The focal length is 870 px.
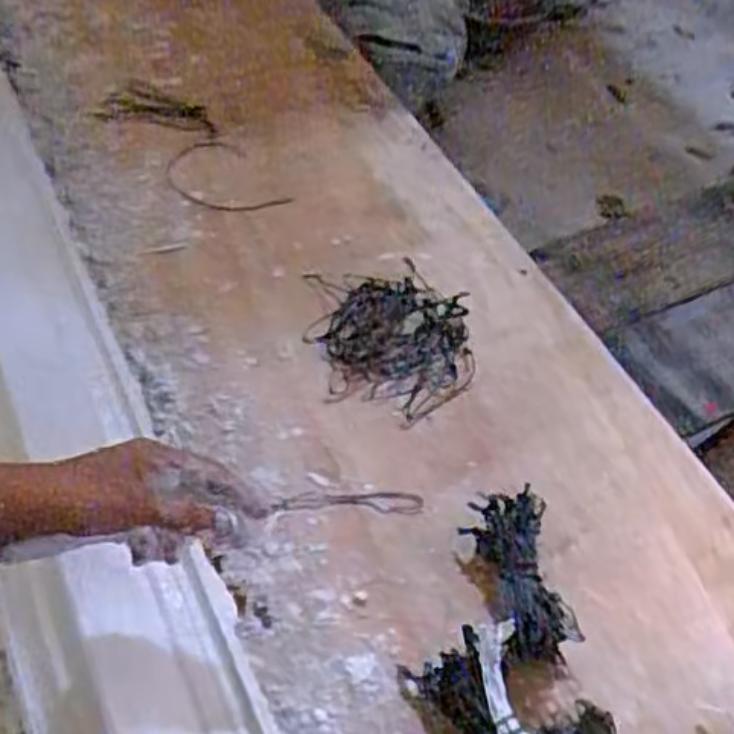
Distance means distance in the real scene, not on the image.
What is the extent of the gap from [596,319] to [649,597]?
2.066 feet

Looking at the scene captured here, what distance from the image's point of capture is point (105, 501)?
49.9 centimetres

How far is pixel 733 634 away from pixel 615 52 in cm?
222.4

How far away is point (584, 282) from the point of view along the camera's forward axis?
1294mm

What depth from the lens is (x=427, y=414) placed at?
800mm

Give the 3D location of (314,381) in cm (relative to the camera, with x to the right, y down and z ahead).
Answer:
(-5.0, 1.3, 82.5)

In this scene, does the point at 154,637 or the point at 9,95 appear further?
the point at 9,95

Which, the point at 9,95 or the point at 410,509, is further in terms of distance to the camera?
the point at 9,95

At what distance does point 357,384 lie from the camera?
0.82 metres

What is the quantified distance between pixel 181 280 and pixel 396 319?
234mm

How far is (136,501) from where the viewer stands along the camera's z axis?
19.88 inches

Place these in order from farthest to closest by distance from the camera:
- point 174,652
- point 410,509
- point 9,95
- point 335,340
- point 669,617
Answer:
1. point 9,95
2. point 335,340
3. point 410,509
4. point 669,617
5. point 174,652

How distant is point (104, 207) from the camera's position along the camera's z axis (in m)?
0.99

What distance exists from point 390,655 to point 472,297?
0.38 meters

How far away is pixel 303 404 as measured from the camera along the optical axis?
79.9cm

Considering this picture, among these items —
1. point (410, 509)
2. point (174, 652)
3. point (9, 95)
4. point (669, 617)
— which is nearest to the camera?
point (174, 652)

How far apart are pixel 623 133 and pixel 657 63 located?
13.18 inches

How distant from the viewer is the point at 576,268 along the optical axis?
1.31 meters

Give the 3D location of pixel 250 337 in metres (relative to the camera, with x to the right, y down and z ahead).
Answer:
(-0.115, -0.030, 0.861)

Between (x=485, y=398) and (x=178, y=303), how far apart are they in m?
0.33

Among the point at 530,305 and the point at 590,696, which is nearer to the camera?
the point at 590,696

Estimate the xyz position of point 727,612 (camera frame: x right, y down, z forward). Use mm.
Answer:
(278, 189, 670)

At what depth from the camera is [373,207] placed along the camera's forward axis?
963 millimetres
